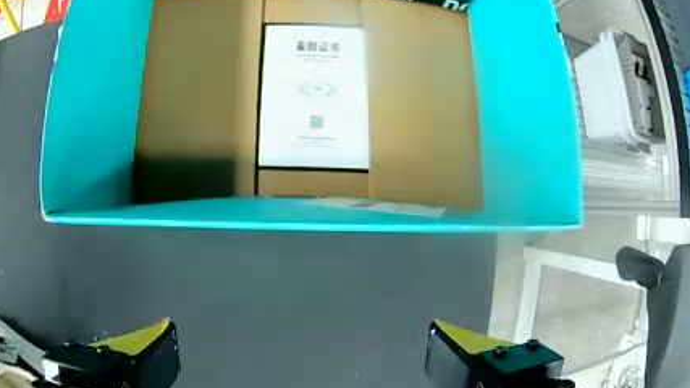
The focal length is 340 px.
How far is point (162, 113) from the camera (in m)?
0.34
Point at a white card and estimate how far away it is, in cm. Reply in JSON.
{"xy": [314, 96], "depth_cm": 34.7}
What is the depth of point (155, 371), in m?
0.09
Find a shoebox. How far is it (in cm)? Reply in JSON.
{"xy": [314, 54], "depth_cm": 34.7}
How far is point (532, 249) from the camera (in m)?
0.55
